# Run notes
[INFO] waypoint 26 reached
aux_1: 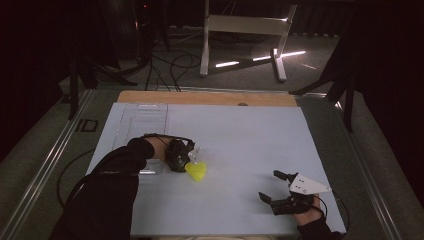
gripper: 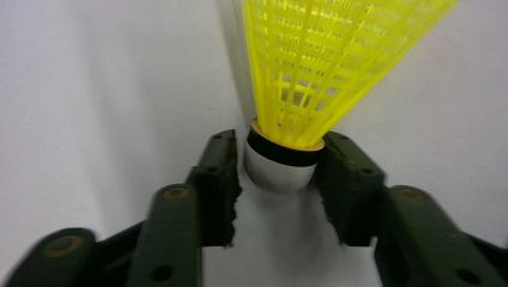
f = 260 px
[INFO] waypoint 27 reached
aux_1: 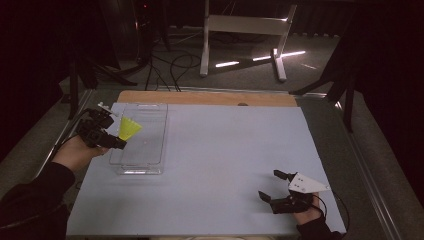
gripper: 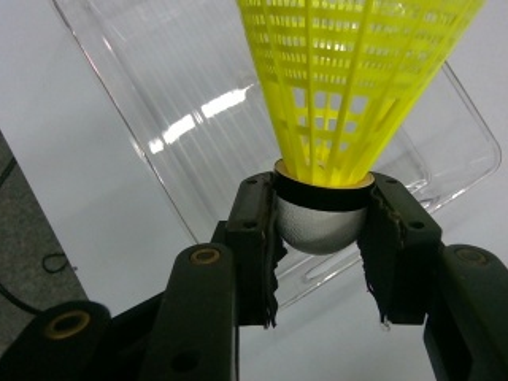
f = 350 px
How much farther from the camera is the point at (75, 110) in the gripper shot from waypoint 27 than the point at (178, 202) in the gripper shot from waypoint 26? 19 cm
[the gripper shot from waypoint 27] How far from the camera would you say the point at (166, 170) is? around 25 cm
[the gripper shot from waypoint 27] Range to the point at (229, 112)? around 25 cm
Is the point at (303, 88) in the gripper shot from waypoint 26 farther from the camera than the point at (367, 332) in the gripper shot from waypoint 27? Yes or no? no
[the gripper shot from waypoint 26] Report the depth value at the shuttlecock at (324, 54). around 6 cm
